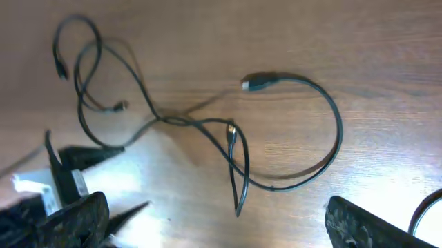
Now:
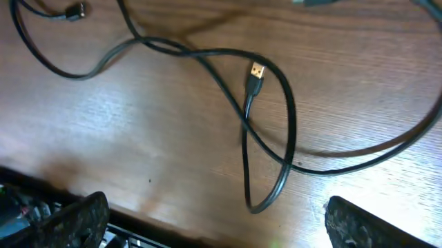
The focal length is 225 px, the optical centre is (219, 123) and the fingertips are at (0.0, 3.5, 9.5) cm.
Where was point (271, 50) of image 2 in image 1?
[237, 116]
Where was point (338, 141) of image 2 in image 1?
[291, 166]
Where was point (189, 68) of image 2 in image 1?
[191, 132]
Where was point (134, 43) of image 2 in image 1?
[156, 121]
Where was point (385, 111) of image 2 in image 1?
[312, 142]
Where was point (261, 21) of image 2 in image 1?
[230, 100]
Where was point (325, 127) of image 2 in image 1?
[281, 158]
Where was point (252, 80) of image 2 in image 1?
[230, 135]
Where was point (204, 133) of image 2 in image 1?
[205, 175]
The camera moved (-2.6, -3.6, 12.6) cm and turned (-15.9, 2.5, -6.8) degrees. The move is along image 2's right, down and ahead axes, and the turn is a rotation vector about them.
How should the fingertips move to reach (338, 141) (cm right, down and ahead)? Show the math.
Match in image 1: (291, 166)
Lens distortion: small
Without the rotation = (291, 166) rotated by (15.9, -2.5, 6.8) degrees = (277, 110)
Disparity in x = 277 − 338 = -61 px
Pixels from centre = 277 − 219 = 58 px
Depth = (focal length × move right − pixels from centre × move ahead) / disparity = (225 × (-2.6) − 58 × 12.6) / (-61) = (-585 − 730.8) / (-61) = -1315.8 / (-61) = 21.6 cm
Right of the camera = (x − centre x) × depth / focal length = (338 − 219) × 21.6 / 225 = 11.4 cm
Down from the camera = (y − centre y) × depth / focal length = (141 − 123) × 21.6 / 225 = 1.7 cm
From the fingertips = (right, down, depth) − fingertips = (11.4, 1.7, 21.6) − (0.0, 3.5, 9.5) = (11.4, -1.8, 12.1) cm
Is that point where the fingertips would close? no
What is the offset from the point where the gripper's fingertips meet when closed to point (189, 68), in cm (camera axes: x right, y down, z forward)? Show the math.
Match in image 1: (191, 132)
Lens distortion: small
Without the rotation = (191, 132) rotated by (15.9, -2.5, 6.8) degrees = (183, 64)
Disparity in x = 183 − 189 = -6 px, too small to triangulate
Estimated depth ≈ 24.4 cm
Right of the camera = (x − centre x) × depth / focal length = (189 − 219) × 24.4 / 225 = -3.3 cm
Down from the camera = (y − centre y) × depth / focal length = (68 − 123) × 24.4 / 225 = -6.0 cm
From the fingertips = (right, down, depth) − fingertips = (-3.3, -6.0, 24.4) − (0.0, 3.5, 9.5) = (-3.3, -9.5, 14.9) cm
Is that point where the fingertips would close? no
